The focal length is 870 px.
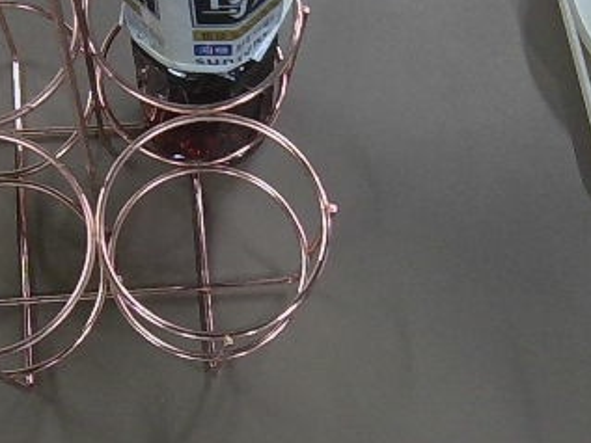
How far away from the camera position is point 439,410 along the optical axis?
1.400 ft

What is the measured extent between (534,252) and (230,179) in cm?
16.1

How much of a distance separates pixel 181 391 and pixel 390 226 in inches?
5.36

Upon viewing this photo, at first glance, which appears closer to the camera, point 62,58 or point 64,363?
point 64,363

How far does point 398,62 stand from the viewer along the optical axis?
478mm

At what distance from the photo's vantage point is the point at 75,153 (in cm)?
44.0

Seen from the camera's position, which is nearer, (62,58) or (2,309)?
(2,309)

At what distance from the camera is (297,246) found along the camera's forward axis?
0.441 m

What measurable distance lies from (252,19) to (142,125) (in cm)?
14.0

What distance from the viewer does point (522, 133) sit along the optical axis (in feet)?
1.562

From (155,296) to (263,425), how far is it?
0.082m

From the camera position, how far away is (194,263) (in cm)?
43.1

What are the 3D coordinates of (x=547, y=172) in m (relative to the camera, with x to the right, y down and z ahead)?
(0.132, -0.026, 0.472)

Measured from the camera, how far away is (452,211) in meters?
0.458

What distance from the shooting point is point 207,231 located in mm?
437

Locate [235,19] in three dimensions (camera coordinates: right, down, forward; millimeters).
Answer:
(-21, -72, 310)

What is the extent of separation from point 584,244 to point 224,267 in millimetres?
187

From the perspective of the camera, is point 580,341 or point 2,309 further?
point 580,341

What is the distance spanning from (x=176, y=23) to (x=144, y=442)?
201 mm

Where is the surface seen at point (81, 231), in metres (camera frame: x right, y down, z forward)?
(-0.108, 0.005, 0.429)

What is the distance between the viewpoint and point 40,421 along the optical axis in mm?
398
